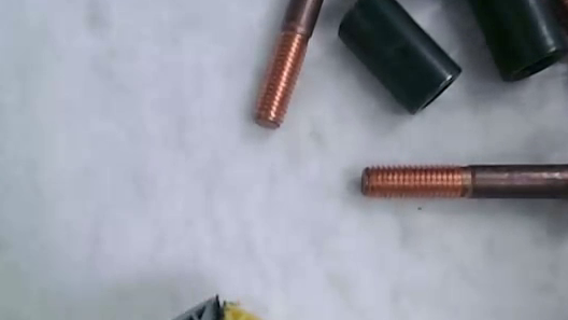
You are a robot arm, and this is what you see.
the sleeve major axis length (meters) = 0.033
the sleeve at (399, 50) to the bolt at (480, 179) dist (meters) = 0.040
